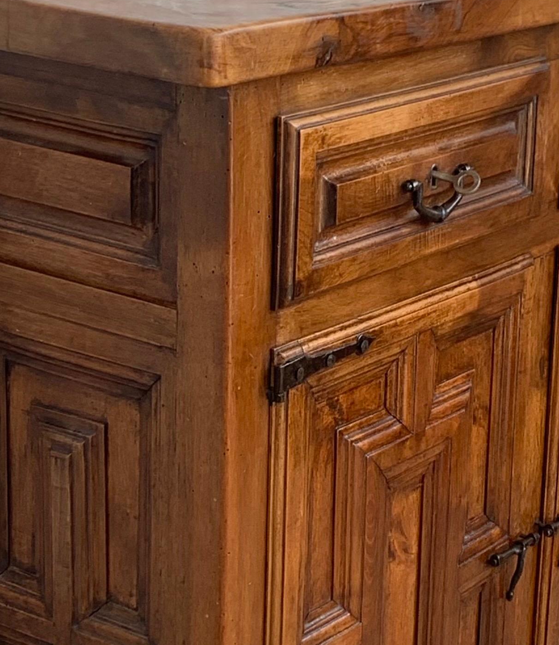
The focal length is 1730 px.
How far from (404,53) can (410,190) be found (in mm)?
135

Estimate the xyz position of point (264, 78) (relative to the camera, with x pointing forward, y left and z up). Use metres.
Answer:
(1.51, 0.01, 0.21)

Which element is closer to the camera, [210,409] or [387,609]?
[210,409]

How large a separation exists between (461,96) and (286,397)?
37cm

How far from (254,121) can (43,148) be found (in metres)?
0.23

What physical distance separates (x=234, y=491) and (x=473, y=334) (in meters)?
0.43

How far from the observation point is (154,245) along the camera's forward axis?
62.4 inches

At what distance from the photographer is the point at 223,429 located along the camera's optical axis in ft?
5.18

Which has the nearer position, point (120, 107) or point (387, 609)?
point (120, 107)

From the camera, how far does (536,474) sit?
207 centimetres

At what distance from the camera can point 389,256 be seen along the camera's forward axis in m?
1.73

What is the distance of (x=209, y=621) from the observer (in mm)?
1645

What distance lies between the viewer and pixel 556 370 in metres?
2.06

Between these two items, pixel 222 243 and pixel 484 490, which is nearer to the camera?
pixel 222 243

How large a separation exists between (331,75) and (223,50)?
7.1 inches

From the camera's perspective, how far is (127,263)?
161 cm

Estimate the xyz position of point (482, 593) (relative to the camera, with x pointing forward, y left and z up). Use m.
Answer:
(2.04, -0.24, -0.32)

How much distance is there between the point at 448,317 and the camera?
185 centimetres

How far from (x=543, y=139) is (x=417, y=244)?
26cm

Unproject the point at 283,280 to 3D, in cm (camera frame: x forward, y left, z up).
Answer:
(159, 0, 4)

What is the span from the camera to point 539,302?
79.0 inches
